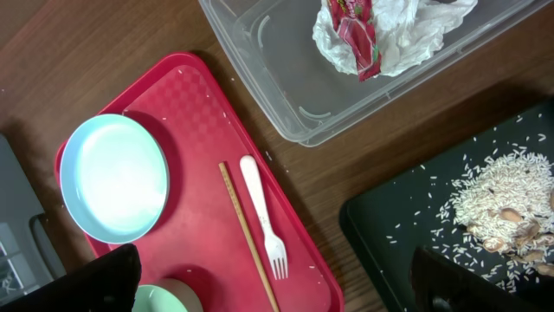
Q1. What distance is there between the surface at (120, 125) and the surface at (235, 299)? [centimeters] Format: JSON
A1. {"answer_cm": 29.3}

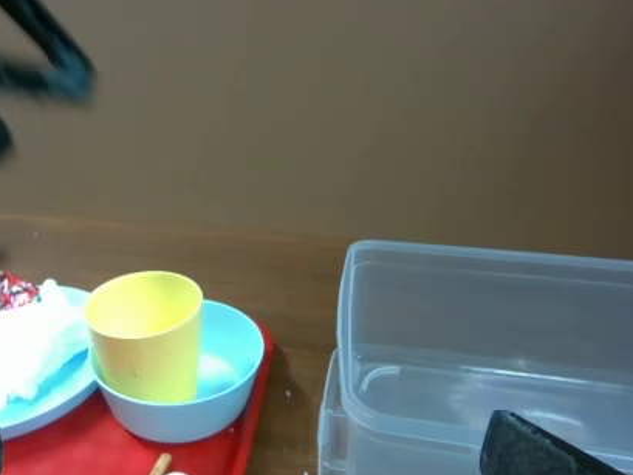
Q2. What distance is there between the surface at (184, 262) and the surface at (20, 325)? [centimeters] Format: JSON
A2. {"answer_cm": 21.2}

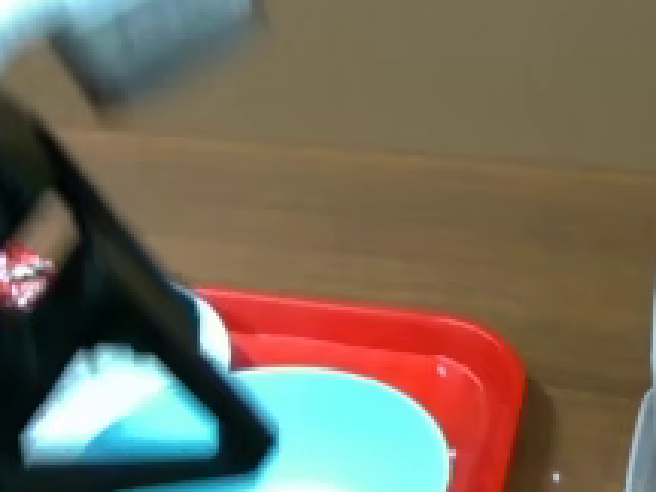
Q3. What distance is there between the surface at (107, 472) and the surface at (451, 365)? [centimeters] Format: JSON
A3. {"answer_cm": 23.5}

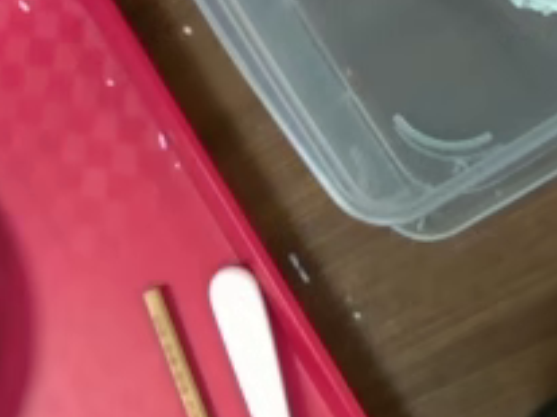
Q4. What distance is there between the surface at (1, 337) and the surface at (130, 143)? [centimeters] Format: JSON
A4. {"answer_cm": 10.7}

